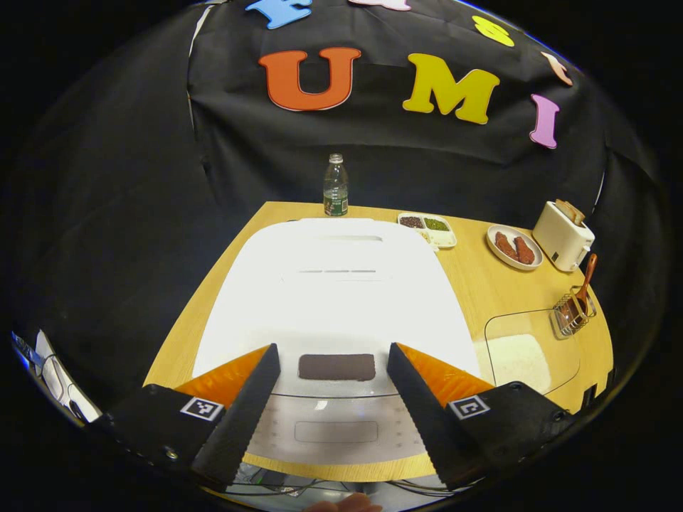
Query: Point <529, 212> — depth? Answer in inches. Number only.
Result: 29.3
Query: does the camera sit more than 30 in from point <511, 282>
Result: No
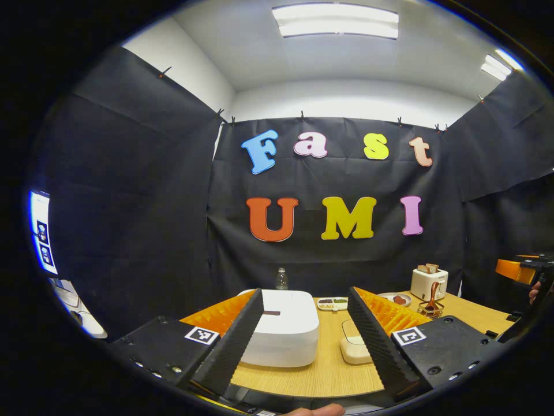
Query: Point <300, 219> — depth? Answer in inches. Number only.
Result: 42.4
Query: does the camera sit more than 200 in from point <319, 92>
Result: No
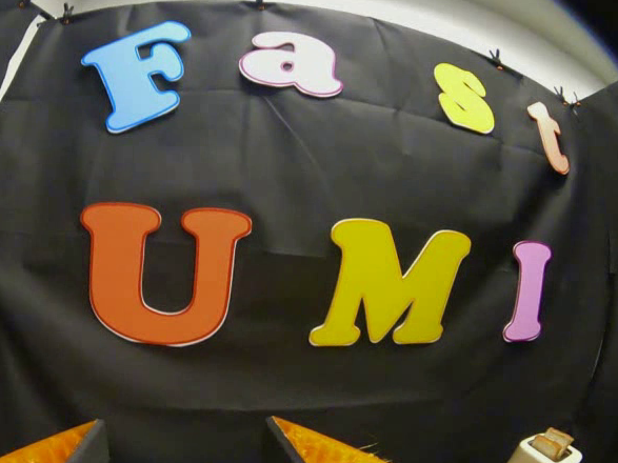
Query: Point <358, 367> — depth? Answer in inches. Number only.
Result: 25.0
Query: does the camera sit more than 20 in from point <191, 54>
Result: Yes
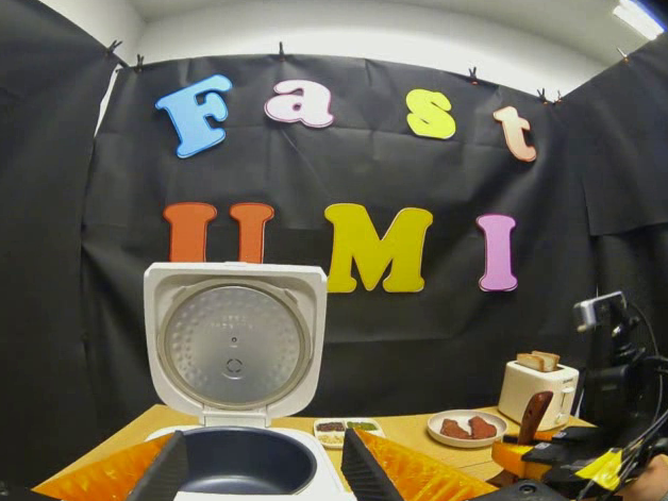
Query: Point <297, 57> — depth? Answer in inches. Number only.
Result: 40.8
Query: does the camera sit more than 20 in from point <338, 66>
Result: Yes
